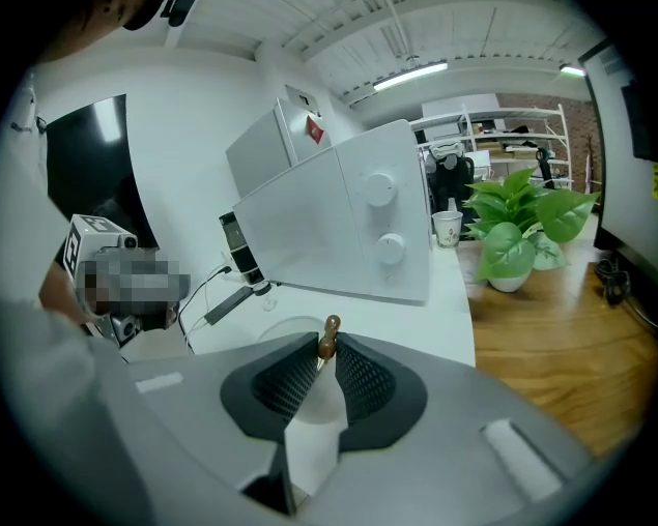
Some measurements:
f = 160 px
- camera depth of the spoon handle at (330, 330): 108 mm
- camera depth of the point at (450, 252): 321 mm
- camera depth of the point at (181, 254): 715 mm
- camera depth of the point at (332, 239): 259 mm
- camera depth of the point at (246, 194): 926 mm
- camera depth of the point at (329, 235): 258 mm
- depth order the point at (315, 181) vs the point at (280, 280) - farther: the point at (280, 280)
